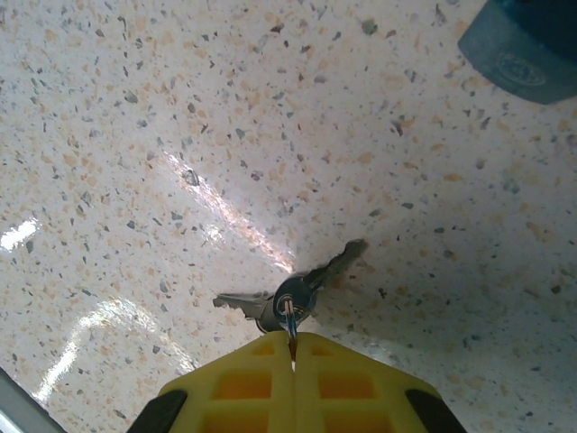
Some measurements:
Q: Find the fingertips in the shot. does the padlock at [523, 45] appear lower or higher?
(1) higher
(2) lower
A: 1
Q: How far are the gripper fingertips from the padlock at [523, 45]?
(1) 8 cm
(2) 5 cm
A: 1
